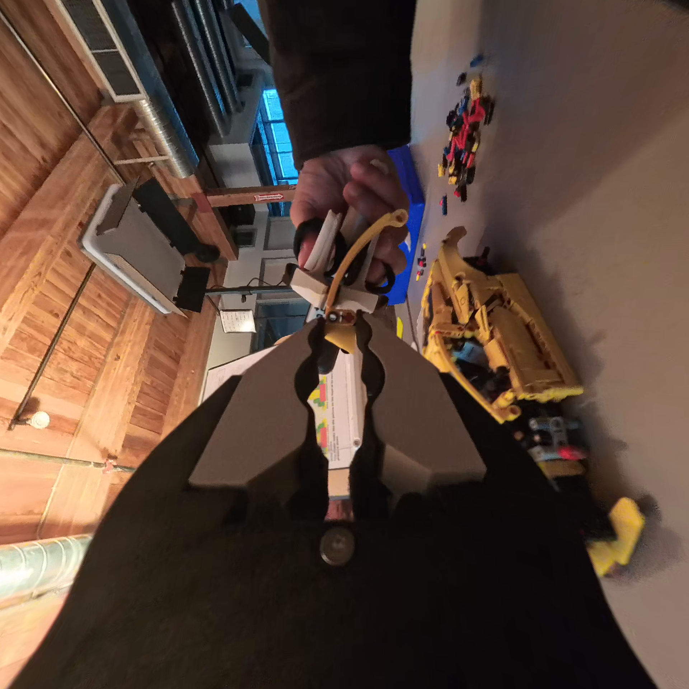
Depth order question: does the open instruction booklet seen at (341, 402) come after pixel (439, 135) going away from the camera? (yes/no)

Yes.

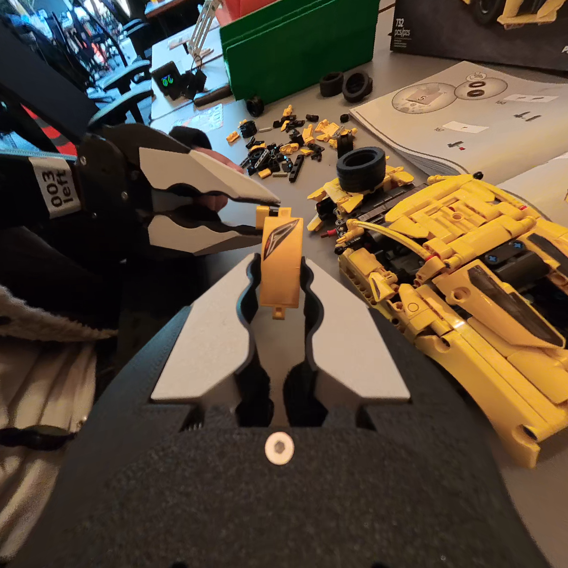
Depth order question: does the finished car seen at (473, 260) come after pixel (427, 375) going away from the camera? (yes/no)

Yes.

